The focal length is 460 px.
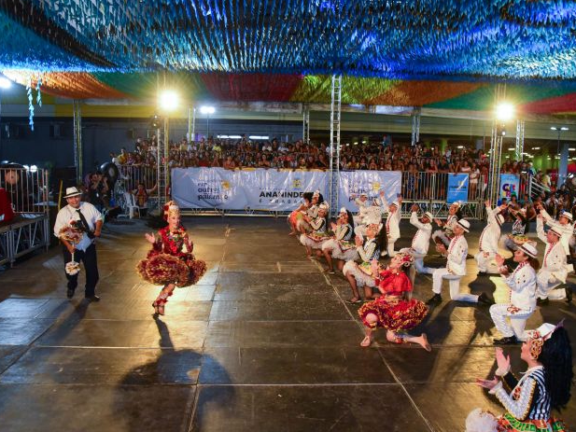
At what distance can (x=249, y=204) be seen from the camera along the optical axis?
60.7ft

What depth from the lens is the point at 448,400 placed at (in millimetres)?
4786

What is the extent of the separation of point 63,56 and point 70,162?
18109mm

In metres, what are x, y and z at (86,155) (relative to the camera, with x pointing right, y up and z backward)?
(-12.02, 3.62, -27.74)

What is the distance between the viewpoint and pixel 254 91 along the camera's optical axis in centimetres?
2013

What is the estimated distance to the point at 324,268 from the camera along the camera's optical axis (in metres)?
10.6

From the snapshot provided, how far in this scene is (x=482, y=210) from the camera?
63.5ft

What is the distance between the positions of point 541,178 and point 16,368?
2409 cm

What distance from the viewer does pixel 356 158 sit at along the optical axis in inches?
792

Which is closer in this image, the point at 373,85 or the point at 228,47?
the point at 228,47

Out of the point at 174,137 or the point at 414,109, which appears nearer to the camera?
the point at 414,109

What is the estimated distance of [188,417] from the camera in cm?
437

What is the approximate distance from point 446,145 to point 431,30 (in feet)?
84.0

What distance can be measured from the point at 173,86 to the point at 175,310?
41.6 feet

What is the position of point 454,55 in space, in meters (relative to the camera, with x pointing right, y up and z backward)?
(3.85, 3.72, -10.79)

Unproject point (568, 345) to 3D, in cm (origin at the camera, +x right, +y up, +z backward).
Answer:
(197, -91, -325)

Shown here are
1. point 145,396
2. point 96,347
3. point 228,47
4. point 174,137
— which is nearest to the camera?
point 145,396

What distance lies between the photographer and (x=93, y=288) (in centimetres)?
797

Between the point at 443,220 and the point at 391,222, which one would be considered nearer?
the point at 391,222

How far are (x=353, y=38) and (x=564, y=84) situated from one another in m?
7.68

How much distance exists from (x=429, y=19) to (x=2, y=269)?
10.1 meters

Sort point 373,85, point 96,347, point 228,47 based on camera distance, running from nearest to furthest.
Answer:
1. point 96,347
2. point 228,47
3. point 373,85

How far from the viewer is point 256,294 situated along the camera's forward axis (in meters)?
8.44
